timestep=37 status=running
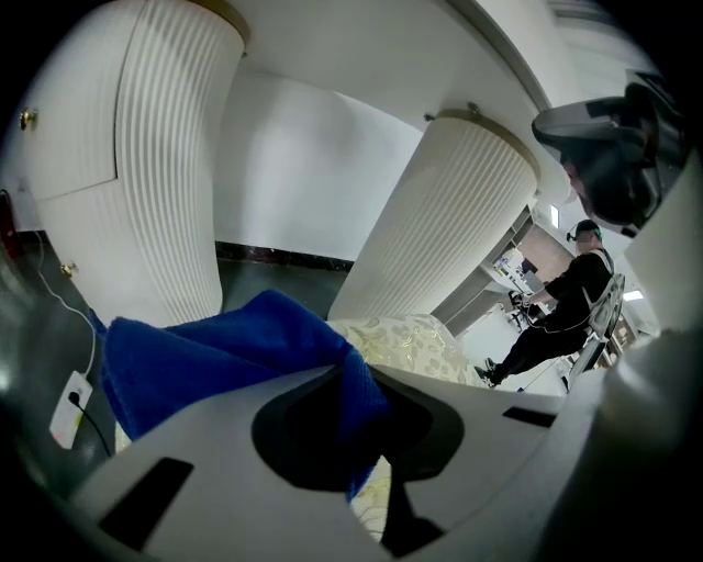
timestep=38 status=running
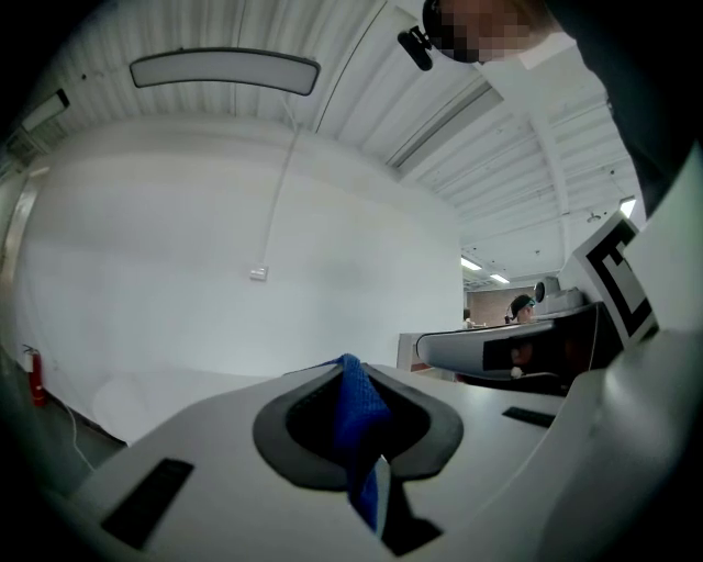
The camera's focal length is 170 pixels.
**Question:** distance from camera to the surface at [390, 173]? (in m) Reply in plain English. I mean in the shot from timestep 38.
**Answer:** That's 1.358m.

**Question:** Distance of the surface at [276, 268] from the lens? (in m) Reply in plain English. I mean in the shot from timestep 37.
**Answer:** It's about 0.733m away.

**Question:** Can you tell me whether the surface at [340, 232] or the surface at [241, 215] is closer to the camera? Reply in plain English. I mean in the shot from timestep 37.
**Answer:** The surface at [241, 215] is closer.

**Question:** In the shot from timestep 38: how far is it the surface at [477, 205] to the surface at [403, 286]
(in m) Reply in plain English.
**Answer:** Around 1.500m, point to point.

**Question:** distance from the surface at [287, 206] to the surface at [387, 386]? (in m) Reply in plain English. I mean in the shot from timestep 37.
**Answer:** My estimate is 0.673m.

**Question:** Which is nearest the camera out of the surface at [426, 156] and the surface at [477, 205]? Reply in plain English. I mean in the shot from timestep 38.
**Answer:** Going with the surface at [426, 156].

